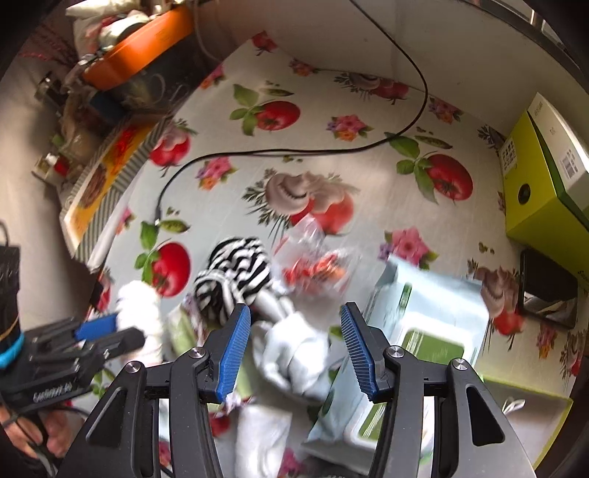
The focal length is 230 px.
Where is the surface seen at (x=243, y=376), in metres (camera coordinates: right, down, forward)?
(-0.047, 0.118, 0.183)

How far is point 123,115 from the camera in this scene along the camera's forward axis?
1.237 feet

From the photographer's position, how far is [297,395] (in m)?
0.151

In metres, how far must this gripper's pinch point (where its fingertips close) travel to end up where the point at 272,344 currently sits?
0.039

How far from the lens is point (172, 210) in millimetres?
267

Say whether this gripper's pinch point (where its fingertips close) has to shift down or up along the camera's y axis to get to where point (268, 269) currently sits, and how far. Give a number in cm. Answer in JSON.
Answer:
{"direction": "up", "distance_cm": 2.0}

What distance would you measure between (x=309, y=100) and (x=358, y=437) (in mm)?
392

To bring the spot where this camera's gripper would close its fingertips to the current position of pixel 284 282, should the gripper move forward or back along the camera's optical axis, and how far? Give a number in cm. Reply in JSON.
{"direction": "forward", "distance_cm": 5.8}

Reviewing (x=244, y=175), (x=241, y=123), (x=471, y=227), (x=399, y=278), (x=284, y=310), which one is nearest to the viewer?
(x=399, y=278)

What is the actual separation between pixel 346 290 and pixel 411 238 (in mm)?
84

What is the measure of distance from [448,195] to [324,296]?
0.594 ft

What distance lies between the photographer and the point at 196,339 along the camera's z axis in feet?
0.578

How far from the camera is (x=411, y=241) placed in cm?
20.2

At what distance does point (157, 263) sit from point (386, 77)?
1.432ft

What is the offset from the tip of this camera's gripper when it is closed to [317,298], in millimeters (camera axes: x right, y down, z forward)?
(20, 8, 72)

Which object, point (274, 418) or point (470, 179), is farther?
point (470, 179)

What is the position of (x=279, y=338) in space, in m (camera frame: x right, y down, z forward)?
(-0.010, 0.062, 0.151)

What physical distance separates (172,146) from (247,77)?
6.51 inches

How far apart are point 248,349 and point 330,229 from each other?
0.141m

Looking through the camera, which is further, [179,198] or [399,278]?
[179,198]

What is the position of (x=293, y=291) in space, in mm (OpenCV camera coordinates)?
(0, 34, 185)

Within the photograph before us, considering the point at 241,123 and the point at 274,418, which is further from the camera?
the point at 241,123

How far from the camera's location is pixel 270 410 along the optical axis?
0.163 metres

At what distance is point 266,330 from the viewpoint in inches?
6.29

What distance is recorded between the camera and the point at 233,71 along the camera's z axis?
10.56 inches

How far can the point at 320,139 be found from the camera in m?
0.259

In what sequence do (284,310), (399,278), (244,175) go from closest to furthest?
(399,278) < (284,310) < (244,175)
